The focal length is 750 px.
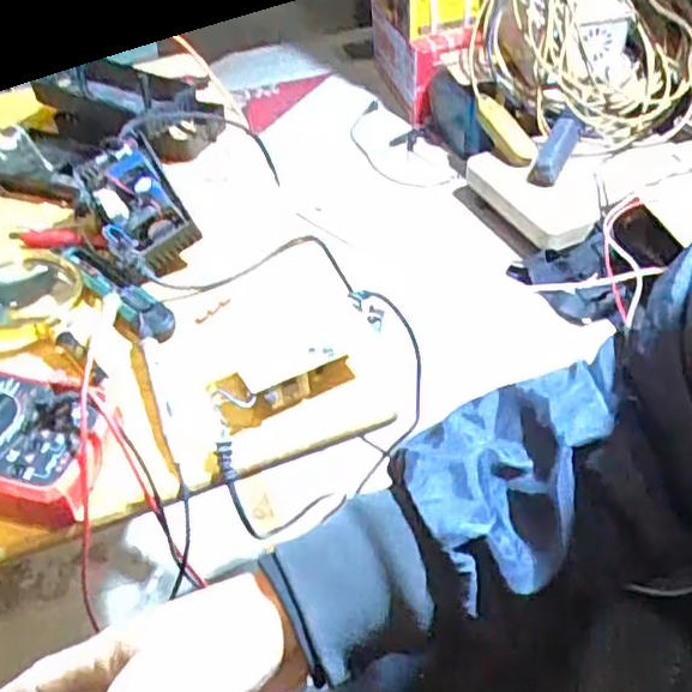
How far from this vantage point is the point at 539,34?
1.294 m

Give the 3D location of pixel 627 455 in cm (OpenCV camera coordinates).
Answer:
(12.7, 4.9, 33.6)

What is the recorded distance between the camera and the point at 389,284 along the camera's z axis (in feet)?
5.458

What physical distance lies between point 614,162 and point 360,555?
129.1 centimetres

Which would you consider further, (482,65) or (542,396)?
(482,65)

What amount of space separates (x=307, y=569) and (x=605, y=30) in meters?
1.289

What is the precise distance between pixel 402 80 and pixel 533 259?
0.588 metres

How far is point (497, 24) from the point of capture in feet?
4.737

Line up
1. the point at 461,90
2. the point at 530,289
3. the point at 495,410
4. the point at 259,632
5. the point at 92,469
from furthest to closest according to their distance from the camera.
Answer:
the point at 461,90
the point at 530,289
the point at 92,469
the point at 495,410
the point at 259,632

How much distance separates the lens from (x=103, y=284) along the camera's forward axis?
23.42 inches

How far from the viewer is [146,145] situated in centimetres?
64.5

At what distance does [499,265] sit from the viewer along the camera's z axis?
1410 millimetres

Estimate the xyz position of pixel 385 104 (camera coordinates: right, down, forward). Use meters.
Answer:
(0.093, -0.567, 1.762)

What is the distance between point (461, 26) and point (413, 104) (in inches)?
8.15

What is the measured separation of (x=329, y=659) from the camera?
1.117ft

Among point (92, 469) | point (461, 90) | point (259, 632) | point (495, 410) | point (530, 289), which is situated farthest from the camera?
point (461, 90)

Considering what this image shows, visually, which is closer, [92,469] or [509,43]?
[92,469]

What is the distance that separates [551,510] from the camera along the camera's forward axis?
34.2 centimetres

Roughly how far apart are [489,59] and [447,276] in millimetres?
438

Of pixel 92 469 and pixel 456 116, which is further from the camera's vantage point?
pixel 456 116

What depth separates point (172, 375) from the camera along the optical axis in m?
0.524

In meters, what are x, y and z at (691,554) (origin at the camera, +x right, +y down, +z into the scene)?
(0.153, 0.092, 0.329)
